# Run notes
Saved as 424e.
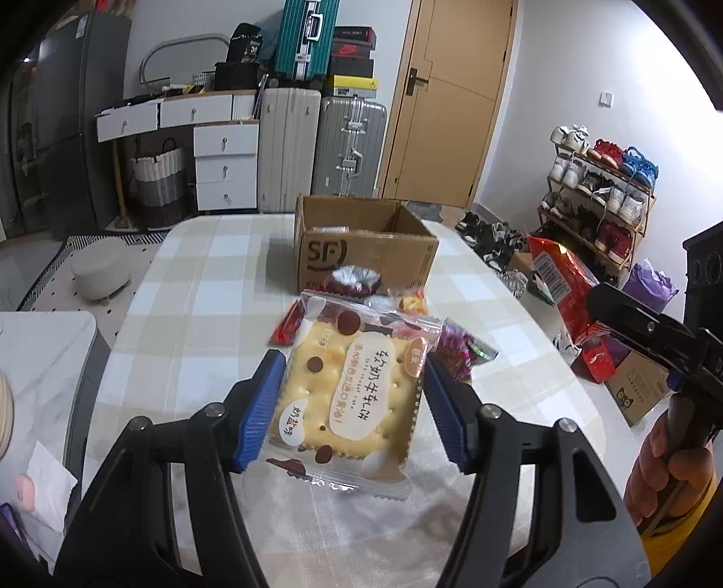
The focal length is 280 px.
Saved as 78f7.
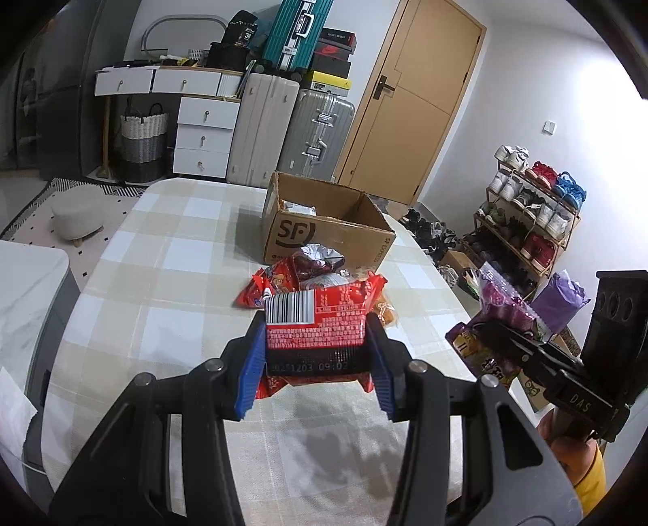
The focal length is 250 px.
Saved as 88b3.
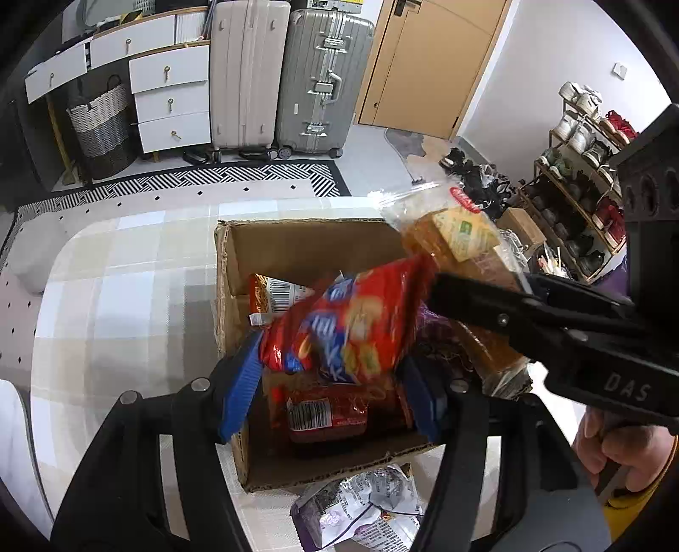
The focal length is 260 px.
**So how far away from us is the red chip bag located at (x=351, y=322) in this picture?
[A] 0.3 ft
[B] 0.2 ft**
[A] 0.3 ft

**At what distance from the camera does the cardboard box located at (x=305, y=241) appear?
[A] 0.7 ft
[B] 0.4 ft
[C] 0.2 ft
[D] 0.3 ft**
[A] 0.7 ft

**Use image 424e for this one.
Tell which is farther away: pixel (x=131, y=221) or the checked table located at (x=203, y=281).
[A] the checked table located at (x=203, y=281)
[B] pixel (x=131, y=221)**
[B] pixel (x=131, y=221)

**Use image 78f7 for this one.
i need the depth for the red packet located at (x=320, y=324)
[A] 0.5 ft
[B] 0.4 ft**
[B] 0.4 ft

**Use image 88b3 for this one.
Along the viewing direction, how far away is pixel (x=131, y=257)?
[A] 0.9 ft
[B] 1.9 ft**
[A] 0.9 ft

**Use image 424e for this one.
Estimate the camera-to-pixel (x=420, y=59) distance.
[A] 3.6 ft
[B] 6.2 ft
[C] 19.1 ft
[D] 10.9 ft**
[B] 6.2 ft

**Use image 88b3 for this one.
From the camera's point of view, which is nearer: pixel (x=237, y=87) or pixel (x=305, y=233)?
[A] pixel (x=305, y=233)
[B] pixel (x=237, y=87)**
[A] pixel (x=305, y=233)

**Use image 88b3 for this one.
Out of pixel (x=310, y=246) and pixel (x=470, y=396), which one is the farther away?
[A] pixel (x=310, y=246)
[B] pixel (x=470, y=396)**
[A] pixel (x=310, y=246)

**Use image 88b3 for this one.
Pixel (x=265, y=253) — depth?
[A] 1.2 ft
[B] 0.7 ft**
[B] 0.7 ft

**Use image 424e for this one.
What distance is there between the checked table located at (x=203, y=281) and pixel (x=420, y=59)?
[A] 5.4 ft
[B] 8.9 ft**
[B] 8.9 ft

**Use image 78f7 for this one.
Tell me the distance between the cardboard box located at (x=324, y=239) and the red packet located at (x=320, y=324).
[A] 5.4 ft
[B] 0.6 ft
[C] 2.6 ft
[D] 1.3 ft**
[D] 1.3 ft

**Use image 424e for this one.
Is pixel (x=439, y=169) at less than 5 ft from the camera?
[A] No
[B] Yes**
[A] No

